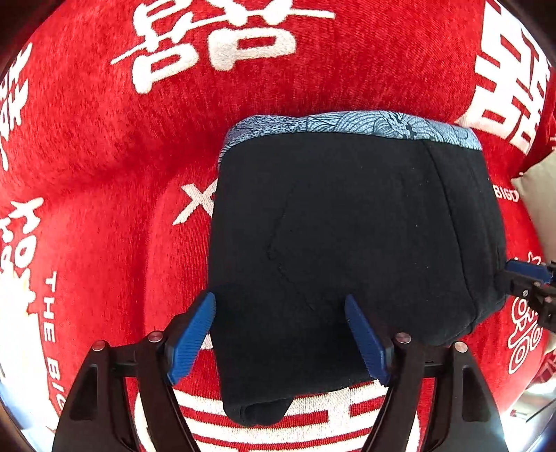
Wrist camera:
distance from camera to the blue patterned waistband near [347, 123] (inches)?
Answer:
6.5 inches
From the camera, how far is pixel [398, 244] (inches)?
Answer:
4.8 inches
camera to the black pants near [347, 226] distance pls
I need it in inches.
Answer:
5.2 inches
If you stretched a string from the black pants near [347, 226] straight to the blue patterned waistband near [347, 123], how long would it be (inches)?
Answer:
4.1 inches
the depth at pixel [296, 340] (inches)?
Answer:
4.2 inches
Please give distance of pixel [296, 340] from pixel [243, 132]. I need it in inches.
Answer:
6.9 inches
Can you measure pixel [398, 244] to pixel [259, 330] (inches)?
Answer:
4.0 inches
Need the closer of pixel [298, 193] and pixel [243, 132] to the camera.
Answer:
pixel [298, 193]
